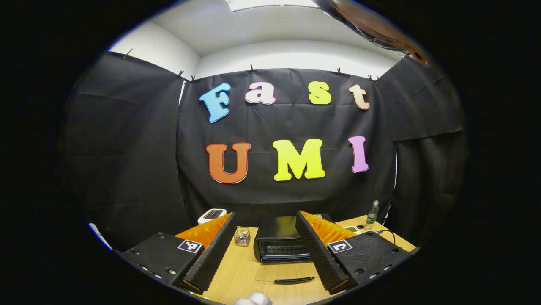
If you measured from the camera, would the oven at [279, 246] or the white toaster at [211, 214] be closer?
The oven.

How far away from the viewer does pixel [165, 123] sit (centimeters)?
66 cm.

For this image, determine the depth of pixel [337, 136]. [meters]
0.82 m.

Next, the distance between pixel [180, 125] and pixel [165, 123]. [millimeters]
133 mm.

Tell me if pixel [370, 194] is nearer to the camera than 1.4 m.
Yes.

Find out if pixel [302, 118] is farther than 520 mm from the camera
Yes.

